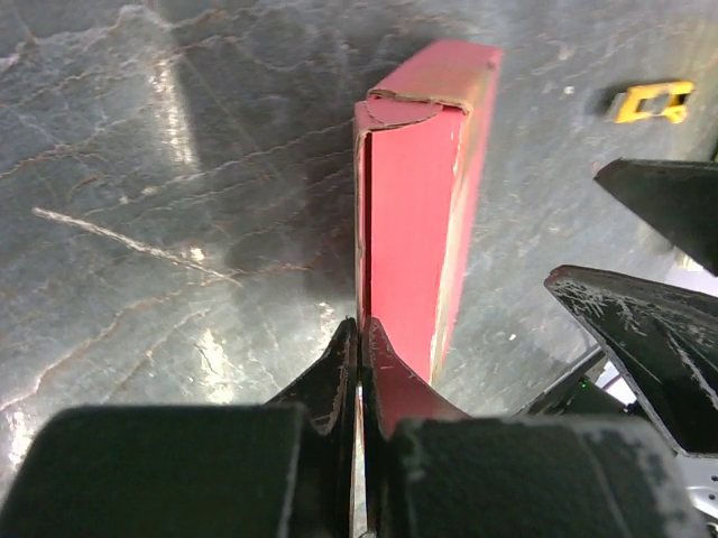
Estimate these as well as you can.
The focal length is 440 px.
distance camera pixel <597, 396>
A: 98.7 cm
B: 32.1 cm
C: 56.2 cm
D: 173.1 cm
C
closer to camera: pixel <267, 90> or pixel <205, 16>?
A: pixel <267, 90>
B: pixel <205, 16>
B
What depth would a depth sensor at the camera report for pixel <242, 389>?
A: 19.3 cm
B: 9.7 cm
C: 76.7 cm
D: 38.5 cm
A
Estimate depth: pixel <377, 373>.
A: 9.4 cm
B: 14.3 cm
A
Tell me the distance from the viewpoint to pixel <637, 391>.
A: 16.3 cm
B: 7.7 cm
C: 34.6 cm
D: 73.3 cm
A
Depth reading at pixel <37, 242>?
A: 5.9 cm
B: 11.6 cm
B
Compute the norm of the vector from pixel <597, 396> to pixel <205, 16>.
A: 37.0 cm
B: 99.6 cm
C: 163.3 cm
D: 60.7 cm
D
